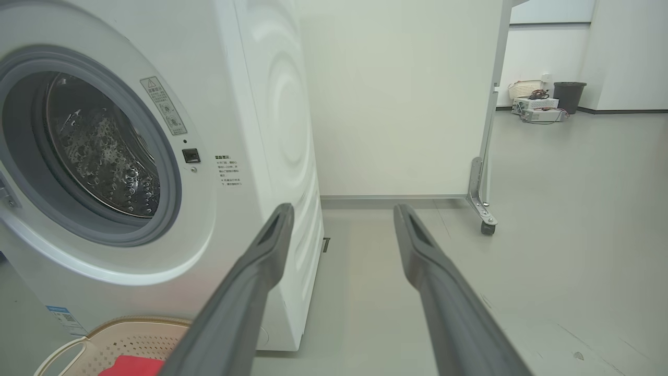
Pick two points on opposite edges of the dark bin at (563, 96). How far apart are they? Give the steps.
Actual span ≈ 28.4 cm
Opposite edges: (552, 96), (579, 98)
Apparent span = √((579 - 552)² + (98 - 96)²) = 27 px
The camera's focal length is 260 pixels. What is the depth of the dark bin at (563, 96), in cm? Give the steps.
Distance = focal length · actual span / apparent span = 260 · 28.4 / 27 = 273.5 cm
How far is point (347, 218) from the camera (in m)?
1.110
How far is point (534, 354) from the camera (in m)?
0.520
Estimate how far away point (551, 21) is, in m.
2.682
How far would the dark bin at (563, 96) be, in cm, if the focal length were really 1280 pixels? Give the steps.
Distance = focal length · actual span / apparent span = 1280 · 28.4 / 27 = 1346.4 cm
